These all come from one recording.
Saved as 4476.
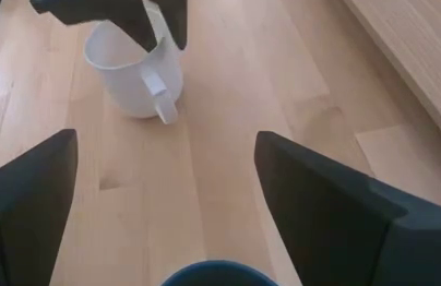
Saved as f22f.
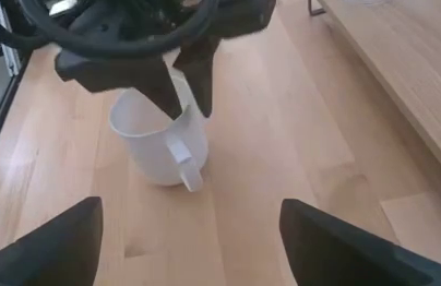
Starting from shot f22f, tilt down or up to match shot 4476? down
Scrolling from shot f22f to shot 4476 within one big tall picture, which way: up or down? down
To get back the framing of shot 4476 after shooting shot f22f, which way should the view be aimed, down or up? down
